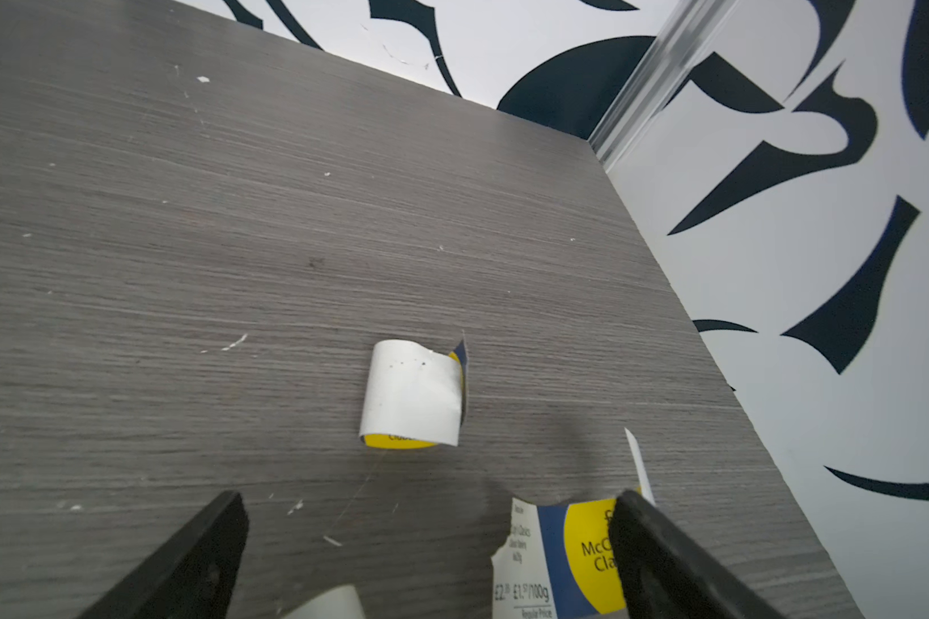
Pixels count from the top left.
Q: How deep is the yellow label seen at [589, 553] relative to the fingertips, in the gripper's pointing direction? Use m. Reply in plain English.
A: The approach depth from the fingertips to the yellow label seen at [589, 553] is about 0.036m.
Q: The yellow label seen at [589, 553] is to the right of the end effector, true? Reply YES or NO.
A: YES
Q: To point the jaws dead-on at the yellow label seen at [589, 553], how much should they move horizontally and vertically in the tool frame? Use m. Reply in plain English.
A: The alignment correction needed for the yellow label seen at [589, 553] in the tool frame is 0.064m to the right and 0.076m down.
